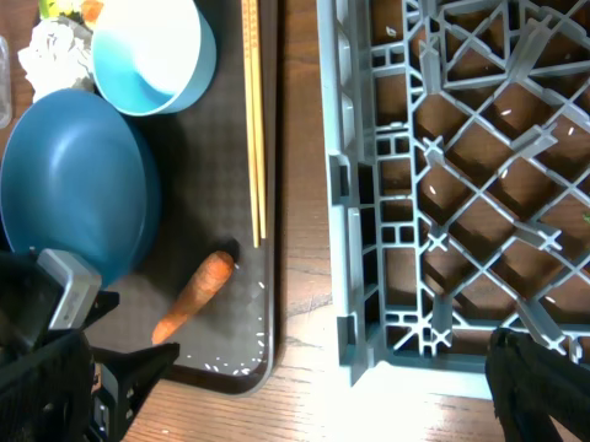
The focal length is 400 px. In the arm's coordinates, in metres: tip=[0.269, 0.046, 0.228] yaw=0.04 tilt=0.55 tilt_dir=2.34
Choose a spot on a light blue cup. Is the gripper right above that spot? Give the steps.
Light blue cup: pixel (153, 43)
Where the gripper would land: (397, 257)
Error right in the image ≈ -0.231 m
Error up in the image ≈ 0.201 m
Image right, in the arm's axes = (cos(yaw), sin(yaw)) = (cos(0.04), sin(0.04)) = (0.999, 0.040)
Image up, in the arm's axes = (-sin(yaw), cos(yaw)) = (-0.040, 0.999)
Move = error right × image right + error up × image up = -0.231 × (0.999, 0.040) + 0.201 × (-0.040, 0.999) = (-0.239, 0.192) m
New position = tip + move = (0.269, 0.046) + (-0.239, 0.192) = (0.030, 0.238) m
Length of the move = √((-0.239)² + 0.192²) = 0.307 m
Lined up (within 0.02 m)? 0.307 ≥ 0.02, so no
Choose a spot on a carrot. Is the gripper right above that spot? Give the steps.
Carrot: pixel (209, 278)
Where the gripper would land: (397, 257)
Error right in the image ≈ -0.157 m
Error up in the image ≈ -0.023 m
Image right, in the arm's axes = (cos(yaw), sin(yaw)) = (cos(0.04), sin(0.04)) = (0.999, 0.040)
Image up, in the arm's axes = (-sin(yaw), cos(yaw)) = (-0.040, 0.999)
Move = error right × image right + error up × image up = -0.157 × (0.999, 0.040) + (-0.023) × (-0.040, 0.999) = (-0.156, -0.029) m
New position = tip + move = (0.269, 0.046) + (-0.156, -0.029) = (0.113, 0.017) m
Length of the move = √((-0.156)² + (-0.029)²) = 0.159 m
Lined up (within 0.02 m)? 0.159 ≥ 0.02, so no
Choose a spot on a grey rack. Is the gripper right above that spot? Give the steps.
Grey rack: pixel (365, 143)
Where the gripper would land: (397, 257)
Error right in the image ≈ -0.020 m
Error up in the image ≈ 0.087 m
Image right, in the arm's axes = (cos(yaw), sin(yaw)) = (cos(0.04), sin(0.04)) = (0.999, 0.040)
Image up, in the arm's axes = (-sin(yaw), cos(yaw)) = (-0.040, 0.999)
Move = error right × image right + error up × image up = -0.020 × (0.999, 0.040) + 0.087 × (-0.040, 0.999) = (-0.023, 0.086) m
New position = tip + move = (0.269, 0.046) + (-0.023, 0.086) = (0.246, 0.132) m
Length of the move = √((-0.023)² + 0.086²) = 0.089 m
Lined up (within 0.02 m)? 0.089 ≥ 0.02, so no
